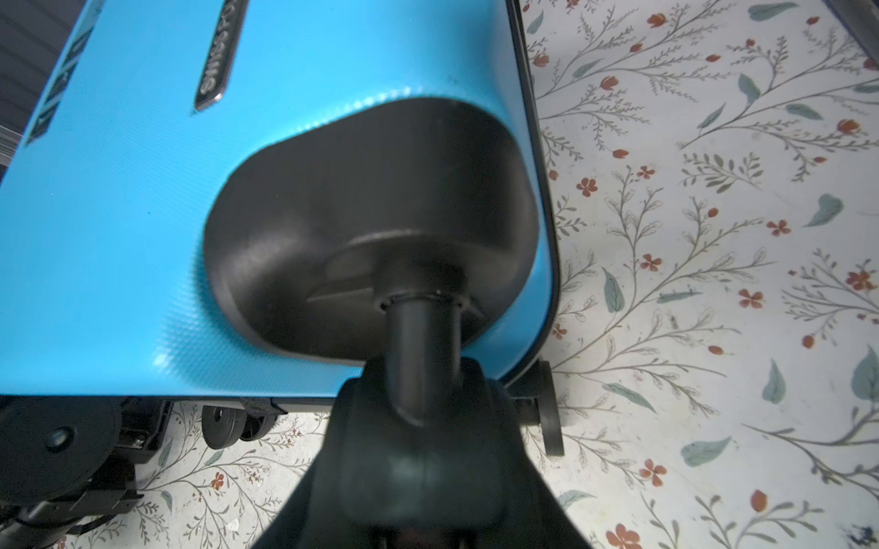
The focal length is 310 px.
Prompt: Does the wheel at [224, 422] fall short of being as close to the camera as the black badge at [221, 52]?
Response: yes

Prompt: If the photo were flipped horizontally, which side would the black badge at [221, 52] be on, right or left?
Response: right

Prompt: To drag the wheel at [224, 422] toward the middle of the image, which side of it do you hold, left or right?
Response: right

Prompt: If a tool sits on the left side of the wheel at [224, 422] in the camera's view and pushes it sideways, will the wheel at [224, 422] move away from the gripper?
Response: no

